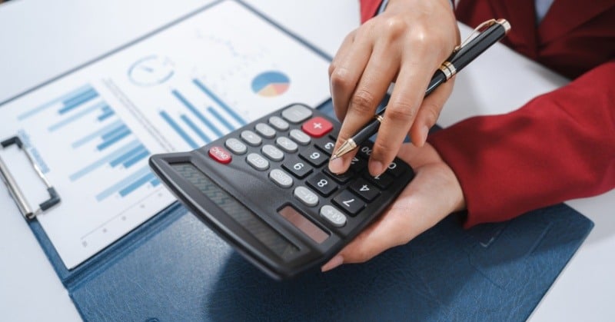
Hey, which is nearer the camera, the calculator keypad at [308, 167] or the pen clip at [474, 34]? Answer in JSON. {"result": "calculator keypad"}
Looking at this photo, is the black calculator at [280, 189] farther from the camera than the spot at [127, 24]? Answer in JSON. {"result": false}
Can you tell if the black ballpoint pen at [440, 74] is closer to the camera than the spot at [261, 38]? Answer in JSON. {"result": true}
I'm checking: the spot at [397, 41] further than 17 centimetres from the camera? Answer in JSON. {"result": true}
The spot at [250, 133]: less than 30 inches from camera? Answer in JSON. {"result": true}
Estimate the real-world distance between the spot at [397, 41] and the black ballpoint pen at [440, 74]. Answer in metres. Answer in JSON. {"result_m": 0.032}
